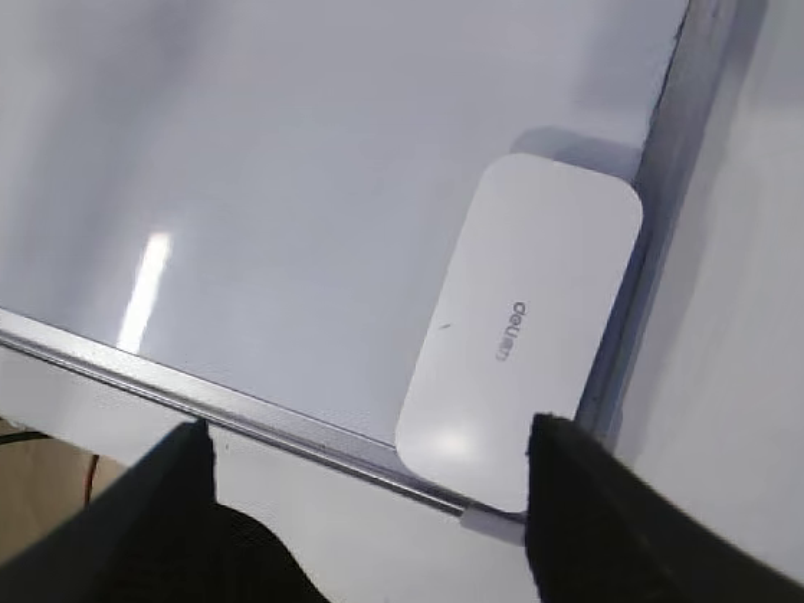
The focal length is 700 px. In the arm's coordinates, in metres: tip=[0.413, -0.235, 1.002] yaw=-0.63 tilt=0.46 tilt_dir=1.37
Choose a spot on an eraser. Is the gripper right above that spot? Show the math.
Eraser: at (522, 331)
Spot straight below the gripper: (437, 379)
Error right in the image: about 0.031 m
Error up in the image: about 0.018 m
Image right, in the arm's axes = (cos(yaw), sin(yaw)) = (cos(-0.63), sin(-0.63)) = (0.808, -0.589)
Image up, in the arm's axes = (-sin(yaw), cos(yaw)) = (0.589, 0.808)
Move = error right * image right + error up * image up = 0.031 * (0.808, -0.589) + 0.018 * (0.589, 0.808) = (0.036, -0.004) m
New position = tip + move = (0.413, -0.235) + (0.036, -0.004) = (0.449, -0.239) m
Distance to move = sqrt(0.036^2 + (-0.004)^2) = 0.036 m
Lined up (within 0.02 m)? 0.036 >= 0.02, so no
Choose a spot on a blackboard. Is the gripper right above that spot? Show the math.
Blackboard: at (311, 167)
Spot straight below the gripper: (437, 379)
Error right in the image: about -0.061 m
Error up in the image: about 0.090 m
Image right, in the arm's axes = (cos(yaw), sin(yaw)) = (cos(-0.63), sin(-0.63)) = (0.808, -0.589)
Image up, in the arm's axes = (-sin(yaw), cos(yaw)) = (0.589, 0.808)
Move = error right * image right + error up * image up = -0.061 * (0.808, -0.589) + 0.090 * (0.589, 0.808) = (0.004, 0.109) m
New position = tip + move = (0.413, -0.235) + (0.004, 0.109) = (0.417, -0.126) m
Distance to move = sqrt(0.004^2 + 0.109^2) = 0.109 m
Lined up (within 0.02 m)? 0.109 >= 0.02, so no
